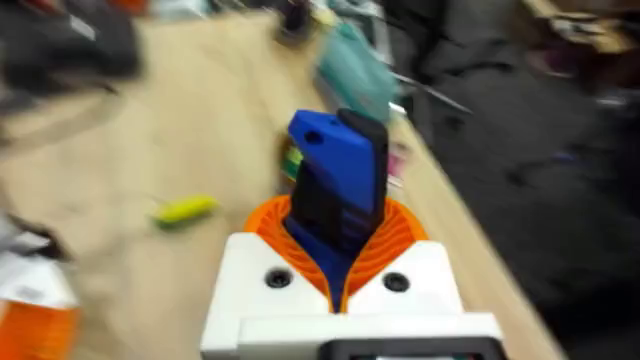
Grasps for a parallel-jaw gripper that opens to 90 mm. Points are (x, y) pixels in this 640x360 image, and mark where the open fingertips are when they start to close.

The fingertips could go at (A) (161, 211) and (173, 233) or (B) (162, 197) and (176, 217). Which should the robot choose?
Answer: A

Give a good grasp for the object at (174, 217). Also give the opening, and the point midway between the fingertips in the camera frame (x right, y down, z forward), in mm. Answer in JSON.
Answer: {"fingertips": [[179, 198], [192, 225]], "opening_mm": 54, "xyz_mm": [-213, 57, 564]}

